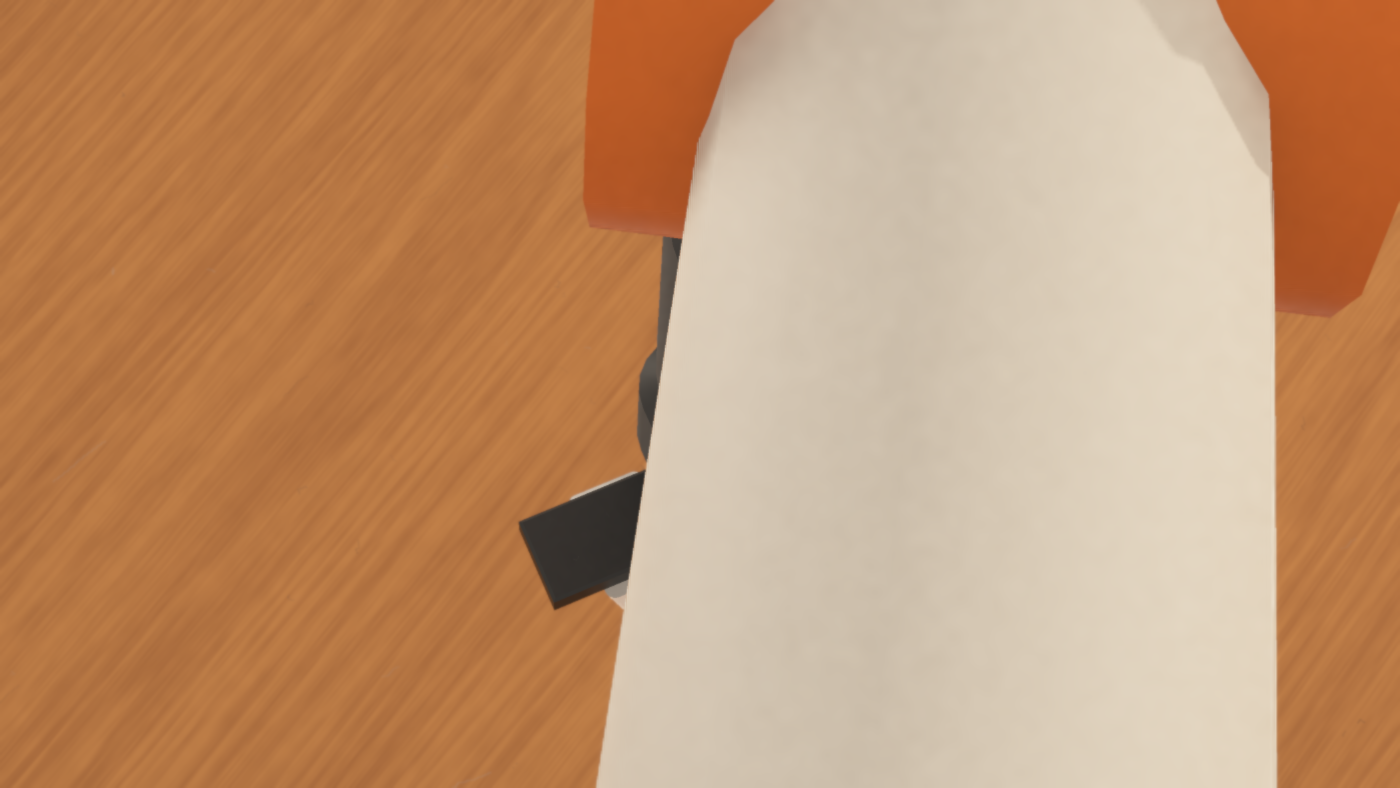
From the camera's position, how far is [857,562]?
0.761 feet

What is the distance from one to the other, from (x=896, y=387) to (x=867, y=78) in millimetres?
36

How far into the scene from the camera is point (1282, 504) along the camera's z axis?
1624 millimetres

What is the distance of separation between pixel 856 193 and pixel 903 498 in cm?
3.4

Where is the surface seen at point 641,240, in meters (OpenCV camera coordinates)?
(-0.031, -0.082, 1.667)

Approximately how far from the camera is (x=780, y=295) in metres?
0.254

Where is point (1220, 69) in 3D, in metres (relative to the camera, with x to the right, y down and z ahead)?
(0.046, -0.029, 0.275)

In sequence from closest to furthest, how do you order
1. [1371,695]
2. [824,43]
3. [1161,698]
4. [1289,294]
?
[1161,698]
[824,43]
[1289,294]
[1371,695]

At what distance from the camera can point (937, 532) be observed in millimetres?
232

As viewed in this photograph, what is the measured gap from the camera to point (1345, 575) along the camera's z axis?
1.612 m

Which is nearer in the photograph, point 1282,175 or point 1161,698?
point 1161,698

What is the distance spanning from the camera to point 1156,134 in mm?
264

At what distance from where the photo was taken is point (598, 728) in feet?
5.167

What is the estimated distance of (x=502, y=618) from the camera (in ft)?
5.228

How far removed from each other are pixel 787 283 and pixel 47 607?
4.537 feet

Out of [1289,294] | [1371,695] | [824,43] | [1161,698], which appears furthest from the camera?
[1371,695]

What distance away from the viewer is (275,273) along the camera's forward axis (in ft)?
5.431

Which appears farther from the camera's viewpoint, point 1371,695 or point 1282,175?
point 1371,695

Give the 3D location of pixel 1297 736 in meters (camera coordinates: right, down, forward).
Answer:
(0.301, 0.173, 1.582)

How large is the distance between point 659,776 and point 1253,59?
0.307 feet

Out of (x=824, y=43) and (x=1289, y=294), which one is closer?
(x=824, y=43)
